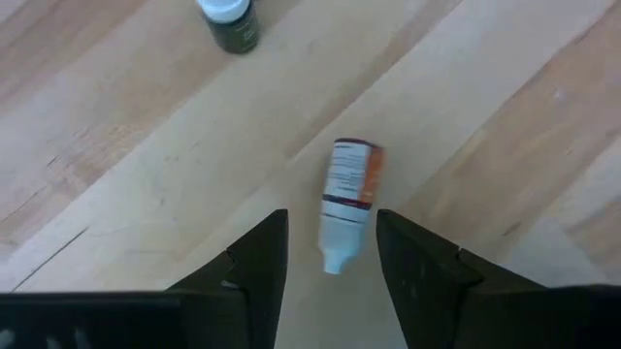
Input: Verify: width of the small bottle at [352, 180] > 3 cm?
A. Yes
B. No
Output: B
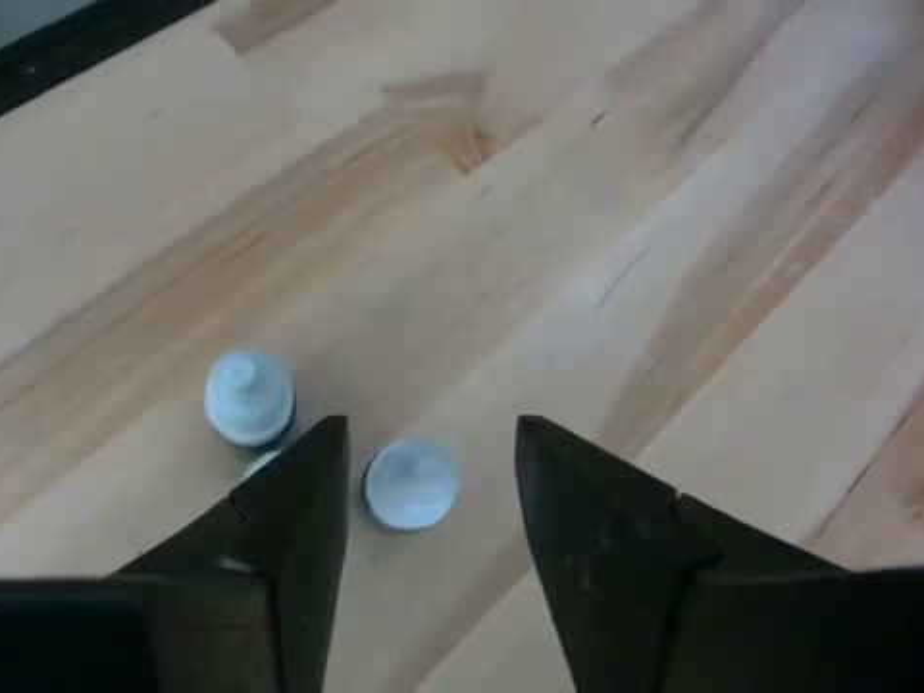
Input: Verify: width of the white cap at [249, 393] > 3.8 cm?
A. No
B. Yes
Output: A
